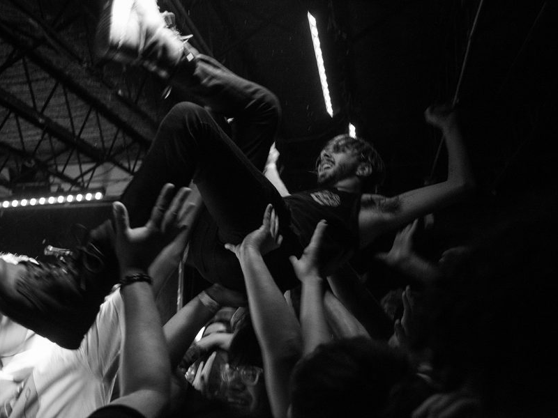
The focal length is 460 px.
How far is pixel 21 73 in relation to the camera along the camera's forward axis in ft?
18.1

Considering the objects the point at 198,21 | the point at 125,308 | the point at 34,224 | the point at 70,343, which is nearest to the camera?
the point at 125,308

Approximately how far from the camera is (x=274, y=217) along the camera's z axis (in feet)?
4.80

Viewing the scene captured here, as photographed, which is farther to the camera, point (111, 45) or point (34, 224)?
point (34, 224)

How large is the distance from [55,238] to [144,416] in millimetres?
6737

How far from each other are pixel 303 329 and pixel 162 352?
13.5 inches

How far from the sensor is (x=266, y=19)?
171 inches

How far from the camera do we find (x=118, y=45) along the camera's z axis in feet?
4.22

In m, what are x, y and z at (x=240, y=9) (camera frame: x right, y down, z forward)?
(-0.37, -1.92, 4.40)

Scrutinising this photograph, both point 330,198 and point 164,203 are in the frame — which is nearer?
point 164,203

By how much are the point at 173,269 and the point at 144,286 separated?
200 millimetres

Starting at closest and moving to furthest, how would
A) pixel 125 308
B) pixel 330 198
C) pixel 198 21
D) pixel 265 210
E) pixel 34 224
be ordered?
pixel 125 308 → pixel 265 210 → pixel 330 198 → pixel 198 21 → pixel 34 224

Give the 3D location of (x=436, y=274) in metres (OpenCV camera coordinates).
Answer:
(0.24, 0.10, 0.68)

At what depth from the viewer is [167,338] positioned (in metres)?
1.60

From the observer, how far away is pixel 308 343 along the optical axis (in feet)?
3.61

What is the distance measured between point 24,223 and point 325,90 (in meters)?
5.25

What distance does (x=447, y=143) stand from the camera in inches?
84.7

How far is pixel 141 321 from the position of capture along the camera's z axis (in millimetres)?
1017

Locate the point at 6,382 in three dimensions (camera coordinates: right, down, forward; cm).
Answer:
(-91, 58, 155)

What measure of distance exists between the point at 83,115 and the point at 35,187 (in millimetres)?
1690

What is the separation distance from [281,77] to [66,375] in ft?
14.9

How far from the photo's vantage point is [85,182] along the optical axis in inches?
311
